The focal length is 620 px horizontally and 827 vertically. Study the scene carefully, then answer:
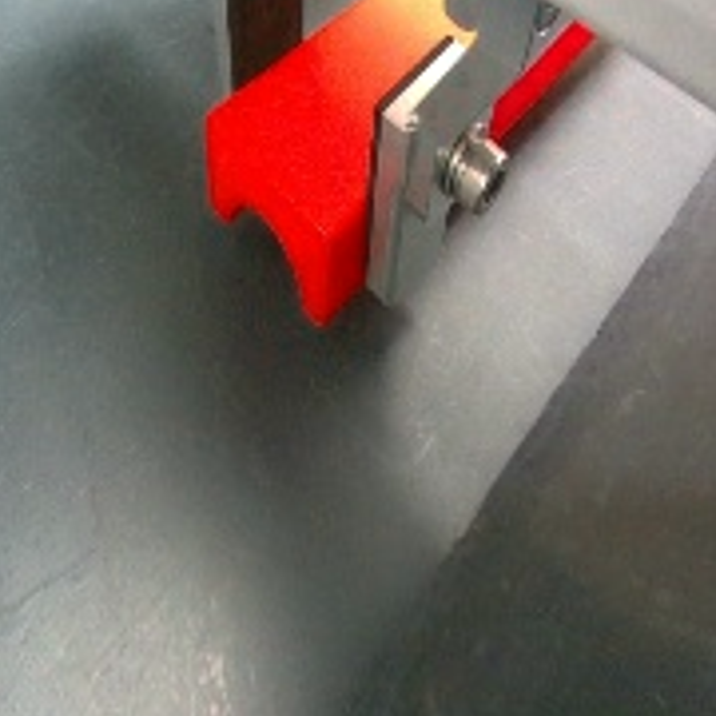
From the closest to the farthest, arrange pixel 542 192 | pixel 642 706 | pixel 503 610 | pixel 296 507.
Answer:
pixel 642 706
pixel 503 610
pixel 296 507
pixel 542 192

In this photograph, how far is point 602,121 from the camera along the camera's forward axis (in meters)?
0.196

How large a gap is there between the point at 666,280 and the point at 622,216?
0.032m

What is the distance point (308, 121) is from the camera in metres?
0.135

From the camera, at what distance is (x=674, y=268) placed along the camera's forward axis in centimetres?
15.4

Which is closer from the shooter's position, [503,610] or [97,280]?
[503,610]

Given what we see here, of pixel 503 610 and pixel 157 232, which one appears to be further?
pixel 157 232

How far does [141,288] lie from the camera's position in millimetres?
149

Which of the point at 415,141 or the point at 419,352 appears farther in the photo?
the point at 419,352

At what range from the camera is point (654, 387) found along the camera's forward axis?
0.421 feet

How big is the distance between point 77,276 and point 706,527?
13.6 centimetres

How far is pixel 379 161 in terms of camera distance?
11.9 cm

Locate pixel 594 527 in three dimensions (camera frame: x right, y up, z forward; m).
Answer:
(0.040, -0.021, 0.111)

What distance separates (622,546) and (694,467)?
17 mm

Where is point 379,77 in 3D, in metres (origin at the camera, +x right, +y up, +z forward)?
(0.005, 0.049, 0.144)

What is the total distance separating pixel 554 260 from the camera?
0.559 feet

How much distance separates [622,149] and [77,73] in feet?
0.543

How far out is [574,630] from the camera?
0.326ft

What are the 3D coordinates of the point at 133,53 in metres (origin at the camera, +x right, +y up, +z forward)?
(-0.070, 0.071, 0.183)

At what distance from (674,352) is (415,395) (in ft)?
0.176

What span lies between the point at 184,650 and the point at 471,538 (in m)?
0.057

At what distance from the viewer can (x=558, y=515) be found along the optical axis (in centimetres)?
11.8

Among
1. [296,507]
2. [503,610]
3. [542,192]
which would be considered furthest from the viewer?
[542,192]
